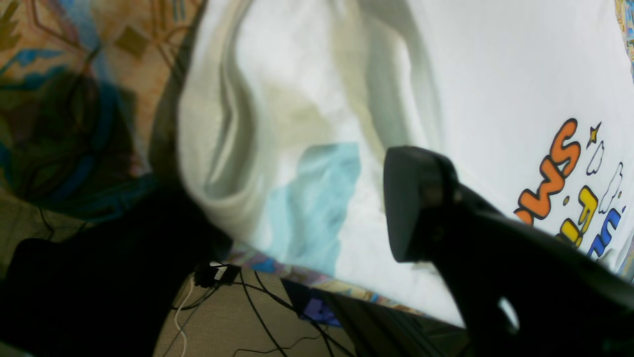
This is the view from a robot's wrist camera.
Assess if point (211, 323) is at a larger distance from the camera than point (555, 256). Return JSON. -> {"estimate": true}
Point (555, 256) from point (211, 323), distance? Report lengths in mm. Roughly is fine. Return JSON. -> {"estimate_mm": 1092}
